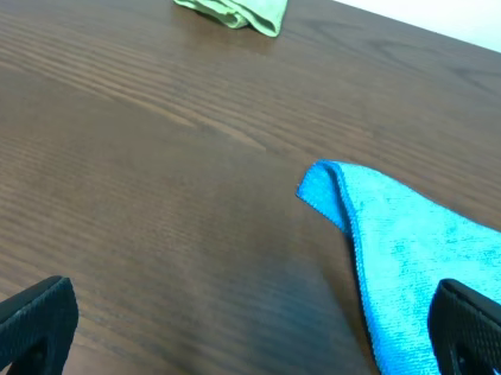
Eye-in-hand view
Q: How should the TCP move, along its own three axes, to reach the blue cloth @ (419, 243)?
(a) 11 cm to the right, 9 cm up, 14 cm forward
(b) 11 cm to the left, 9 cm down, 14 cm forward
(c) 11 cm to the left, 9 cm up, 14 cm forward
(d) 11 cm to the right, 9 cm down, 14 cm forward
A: d
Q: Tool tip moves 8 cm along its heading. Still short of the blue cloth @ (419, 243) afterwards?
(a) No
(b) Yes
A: b
